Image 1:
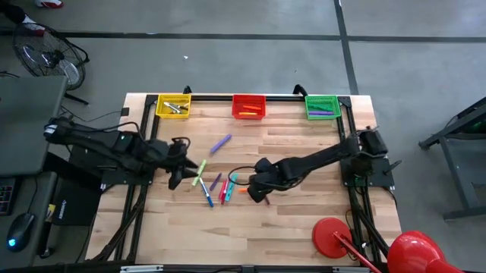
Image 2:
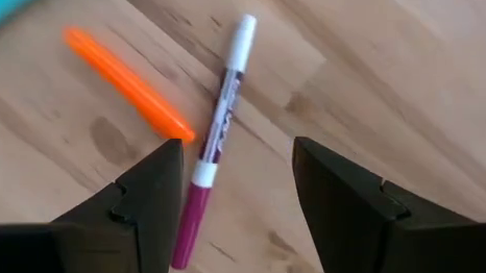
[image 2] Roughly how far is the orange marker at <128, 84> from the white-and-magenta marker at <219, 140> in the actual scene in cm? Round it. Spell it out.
Six centimetres
